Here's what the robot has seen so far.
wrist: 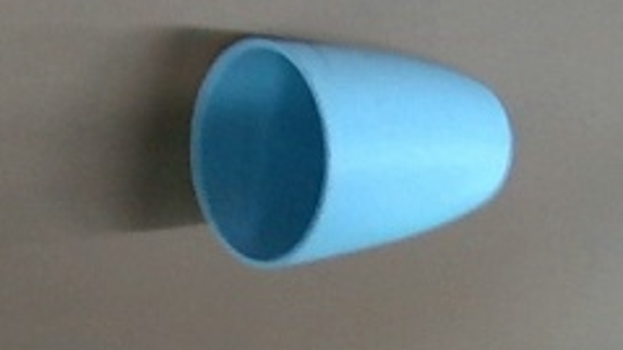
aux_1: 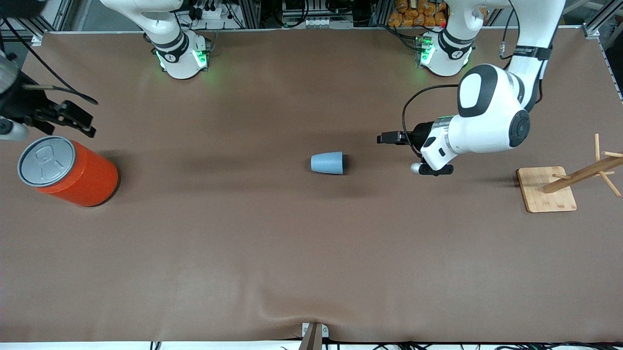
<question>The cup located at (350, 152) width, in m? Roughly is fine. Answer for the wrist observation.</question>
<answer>0.07</answer>
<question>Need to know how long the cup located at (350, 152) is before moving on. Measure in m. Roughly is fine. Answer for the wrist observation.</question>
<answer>0.12</answer>
